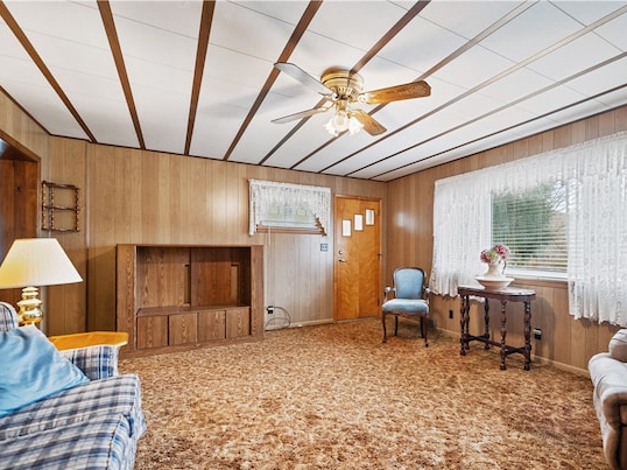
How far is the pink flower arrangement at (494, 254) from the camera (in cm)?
356.4
